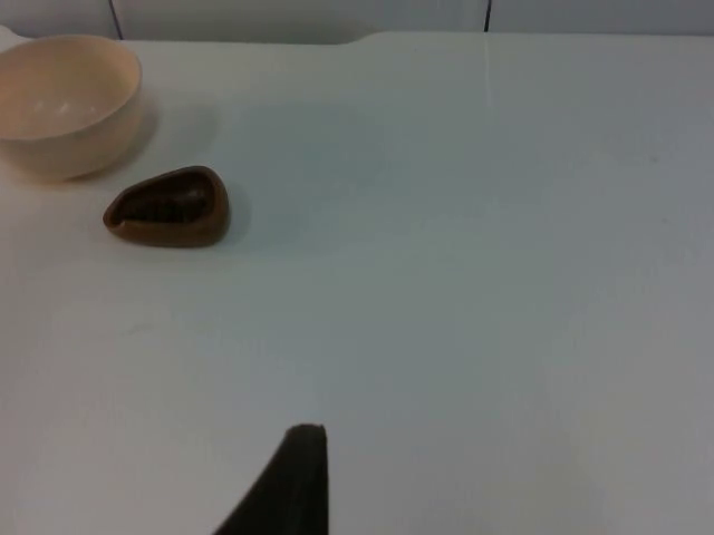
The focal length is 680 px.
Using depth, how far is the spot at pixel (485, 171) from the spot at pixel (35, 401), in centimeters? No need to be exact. 39
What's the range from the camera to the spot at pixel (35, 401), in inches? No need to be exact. 18
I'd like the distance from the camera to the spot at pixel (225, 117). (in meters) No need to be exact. 0.64
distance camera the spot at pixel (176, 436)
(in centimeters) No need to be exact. 43
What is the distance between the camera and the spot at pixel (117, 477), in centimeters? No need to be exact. 41
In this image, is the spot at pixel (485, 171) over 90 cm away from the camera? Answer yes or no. No
